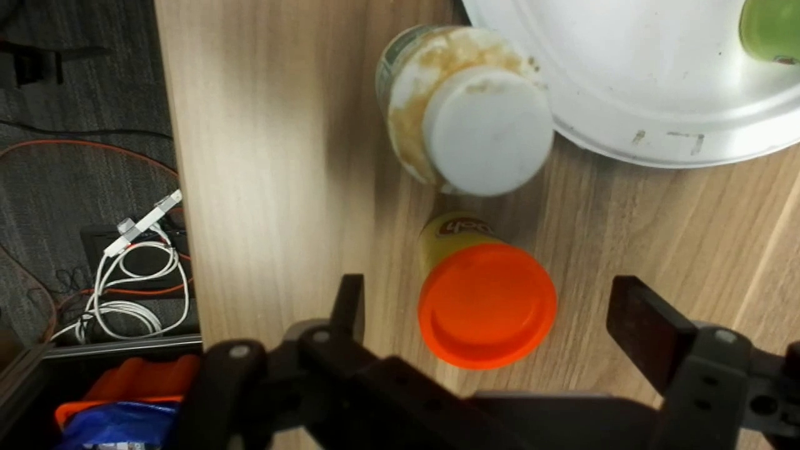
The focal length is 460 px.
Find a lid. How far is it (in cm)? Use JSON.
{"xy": [490, 319], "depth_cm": 17.1}
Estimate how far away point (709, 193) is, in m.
0.218
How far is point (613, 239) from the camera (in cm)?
22.3
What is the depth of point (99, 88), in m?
1.144
